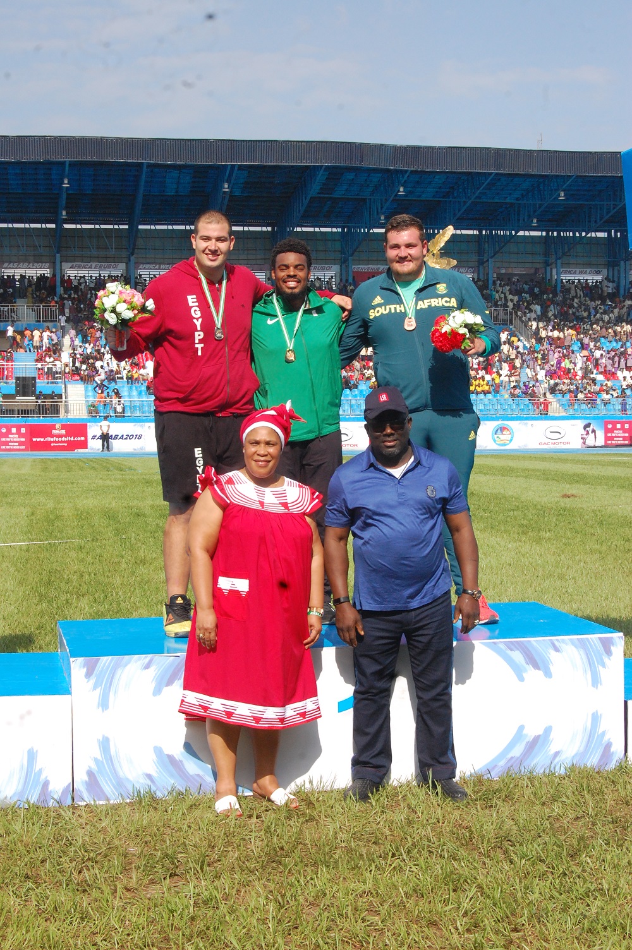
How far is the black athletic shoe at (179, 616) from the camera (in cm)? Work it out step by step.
Edges: (177, 594), (177, 637)
Real size across the view ≈ 19.9 cm
Size in the image = 637 - 594 = 43 px
Focal length ≈ 1580 px
Distance from the camera = focal length · real size / size in the image = 1580 · 19.9 / 43 = 731.2 cm
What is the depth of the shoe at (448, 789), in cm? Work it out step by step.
Edges: (431, 780), (467, 799)
Real size across the view ≈ 17.2 cm
Size in the image = √((467 - 431)² + (799 - 780)²) = 41 px
Distance from the camera = focal length · real size / size in the image = 1580 · 17.2 / 41 = 662.8 cm
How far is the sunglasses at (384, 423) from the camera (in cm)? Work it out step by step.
Edges: (367, 425), (404, 425)
Real size across the view ≈ 15.5 cm
Size in the image = 404 - 367 = 37 px
Distance from the camera = focal length · real size / size in the image = 1580 · 15.5 / 37 = 661.9 cm
